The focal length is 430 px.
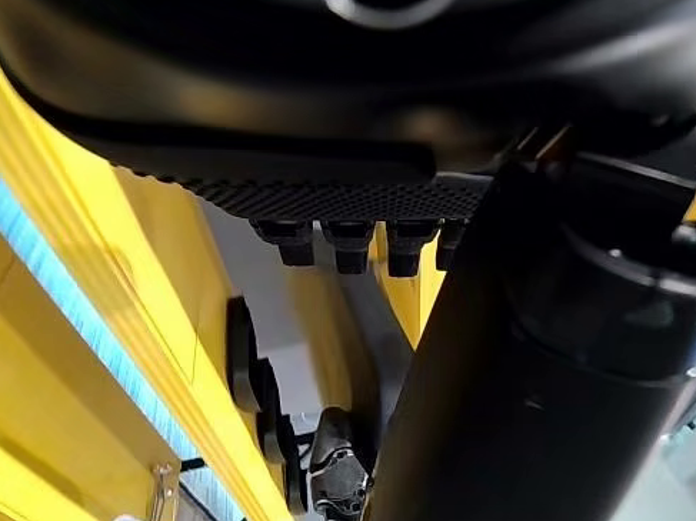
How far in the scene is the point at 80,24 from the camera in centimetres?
5.4

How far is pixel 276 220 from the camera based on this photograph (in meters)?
0.099

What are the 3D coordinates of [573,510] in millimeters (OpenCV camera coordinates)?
(36, 40, 63)

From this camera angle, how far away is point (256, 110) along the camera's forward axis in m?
0.058

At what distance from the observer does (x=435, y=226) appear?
0.435 feet

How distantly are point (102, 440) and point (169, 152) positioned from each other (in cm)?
105.2

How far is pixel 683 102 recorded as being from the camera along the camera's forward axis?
49mm

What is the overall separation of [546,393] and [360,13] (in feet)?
0.170

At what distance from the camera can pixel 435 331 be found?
6.8 cm

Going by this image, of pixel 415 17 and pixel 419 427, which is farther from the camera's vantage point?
pixel 419 427

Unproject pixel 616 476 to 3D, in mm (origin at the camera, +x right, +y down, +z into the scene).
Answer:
(40, 32, 59)

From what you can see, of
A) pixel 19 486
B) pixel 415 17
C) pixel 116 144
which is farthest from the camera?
pixel 19 486

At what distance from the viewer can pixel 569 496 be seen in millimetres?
62

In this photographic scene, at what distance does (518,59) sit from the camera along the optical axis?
0.154 feet

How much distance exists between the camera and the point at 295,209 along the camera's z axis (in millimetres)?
87

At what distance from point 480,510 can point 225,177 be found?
0.231 ft

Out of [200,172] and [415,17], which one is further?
[200,172]

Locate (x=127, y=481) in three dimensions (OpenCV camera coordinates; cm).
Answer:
(-48.6, 49.2, 95.4)

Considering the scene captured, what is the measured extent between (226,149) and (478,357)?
0.047 metres

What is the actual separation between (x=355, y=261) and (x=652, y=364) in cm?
13.6

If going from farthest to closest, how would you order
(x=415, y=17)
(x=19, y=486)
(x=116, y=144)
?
(x=19, y=486), (x=116, y=144), (x=415, y=17)

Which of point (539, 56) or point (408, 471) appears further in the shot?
point (408, 471)

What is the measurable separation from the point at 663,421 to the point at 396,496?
0.157ft
